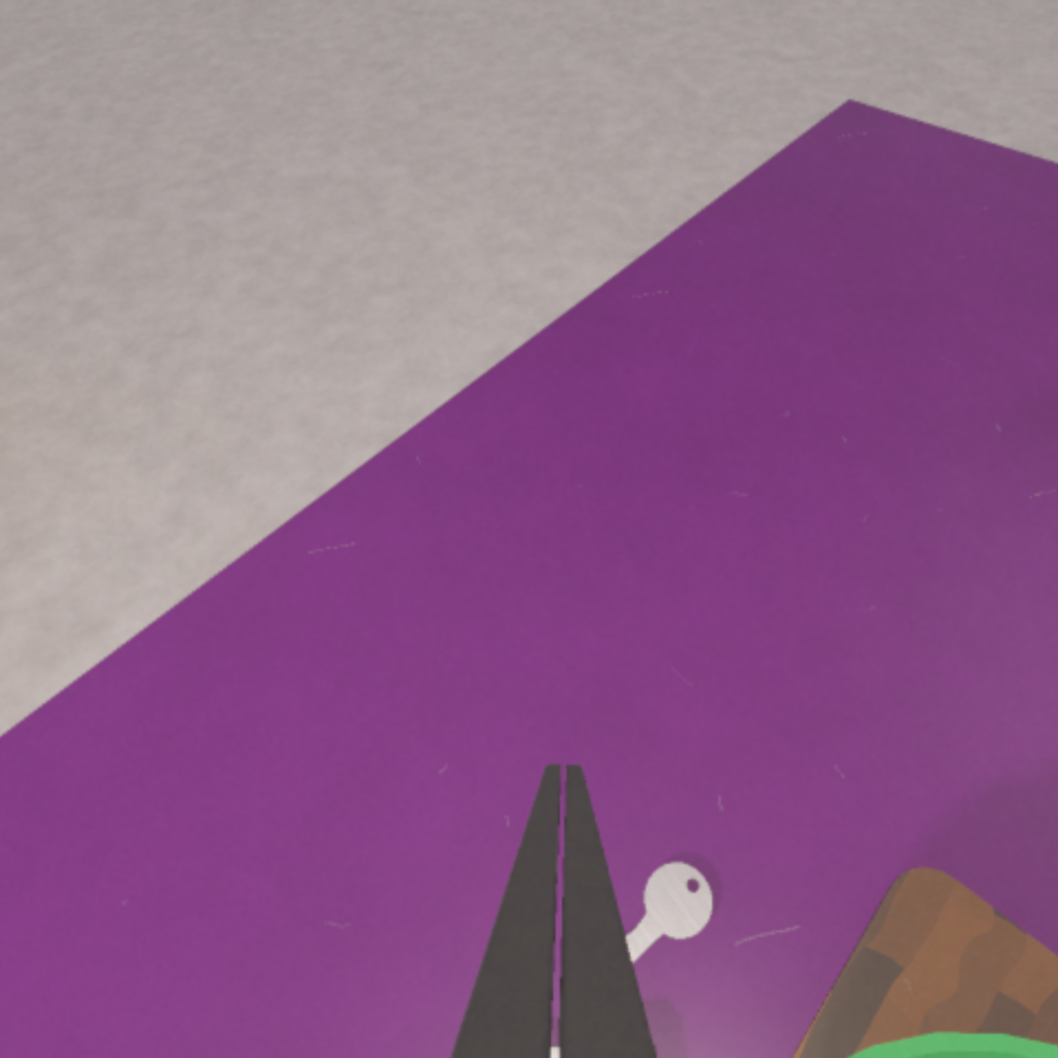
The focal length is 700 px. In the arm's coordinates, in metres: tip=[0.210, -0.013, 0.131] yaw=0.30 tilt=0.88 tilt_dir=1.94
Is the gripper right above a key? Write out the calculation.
Key: pixel (671, 907)
Spot straight below the gripper: (596, 902)
Gap right in the image ≈ 0.022 m
Gap up in the image ≈ -0.002 m
Image right, in the arm's axes = (cos(yaw), sin(yaw)) = (cos(0.30), sin(0.30)) = (0.955, 0.296)
Image up, in the arm's axes = (-sin(yaw), cos(yaw)) = (-0.296, 0.955)
Move = gap right * image right + gap up * image up = 0.022 * (0.955, 0.296) + (-0.002) * (-0.296, 0.955) = (0.022, 0.005) m
New position = tip + move = (0.210, -0.013) + (0.022, 0.005) = (0.232, -0.008) m
Length of the move = sqrt(0.022^2 + 0.005^2) = 0.023 m
Lined up (within 0.02 m)? 0.023 >= 0.02, so no
